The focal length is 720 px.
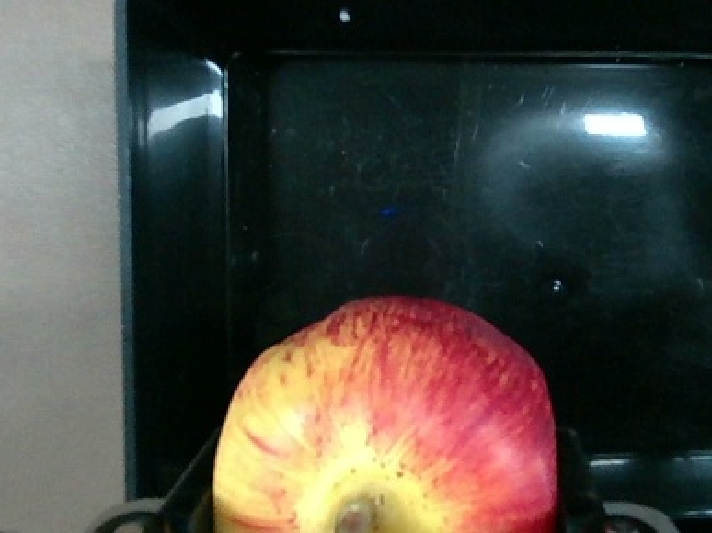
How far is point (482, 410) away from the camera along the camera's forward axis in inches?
4.86

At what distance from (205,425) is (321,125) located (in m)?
0.138

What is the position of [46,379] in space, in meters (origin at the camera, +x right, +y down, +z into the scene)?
(-0.140, 0.051, 0.347)

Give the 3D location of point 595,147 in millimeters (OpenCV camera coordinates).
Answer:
(111, -55, 318)

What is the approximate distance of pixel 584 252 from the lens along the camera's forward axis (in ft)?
1.061

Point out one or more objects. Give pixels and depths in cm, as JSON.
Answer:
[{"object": "apple", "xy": [385, 476], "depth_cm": 12.3}]

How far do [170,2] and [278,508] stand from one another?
0.177m

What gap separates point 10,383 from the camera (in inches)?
13.73

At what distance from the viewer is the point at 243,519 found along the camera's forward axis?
128 mm

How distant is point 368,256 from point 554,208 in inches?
3.50

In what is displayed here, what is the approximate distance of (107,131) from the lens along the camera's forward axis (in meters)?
0.335

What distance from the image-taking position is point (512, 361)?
13.4cm

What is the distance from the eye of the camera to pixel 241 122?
326mm

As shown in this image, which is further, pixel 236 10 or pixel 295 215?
pixel 295 215

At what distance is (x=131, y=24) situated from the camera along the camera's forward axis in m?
0.219

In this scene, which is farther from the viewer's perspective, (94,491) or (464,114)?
(94,491)

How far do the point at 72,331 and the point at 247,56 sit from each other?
14.9 centimetres
